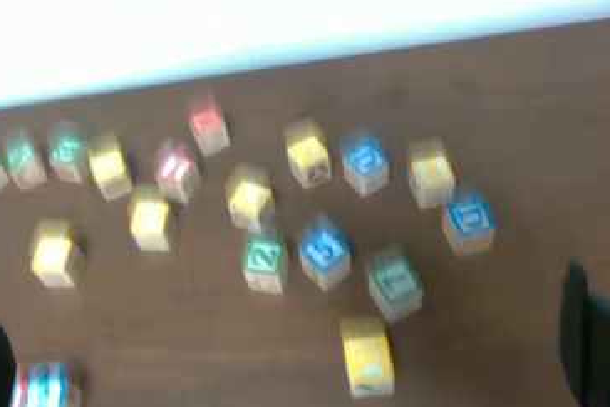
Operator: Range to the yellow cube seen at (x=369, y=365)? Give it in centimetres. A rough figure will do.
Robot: 37 centimetres
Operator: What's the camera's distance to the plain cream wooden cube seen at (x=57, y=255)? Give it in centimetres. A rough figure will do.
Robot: 46 centimetres
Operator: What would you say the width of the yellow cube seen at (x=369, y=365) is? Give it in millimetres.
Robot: 31 millimetres
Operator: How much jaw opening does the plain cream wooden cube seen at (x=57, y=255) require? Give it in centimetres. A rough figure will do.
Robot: 4 centimetres
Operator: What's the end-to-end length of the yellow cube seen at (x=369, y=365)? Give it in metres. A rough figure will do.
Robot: 0.06 metres
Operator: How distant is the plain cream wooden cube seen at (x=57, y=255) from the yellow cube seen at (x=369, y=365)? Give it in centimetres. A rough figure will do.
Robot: 27 centimetres
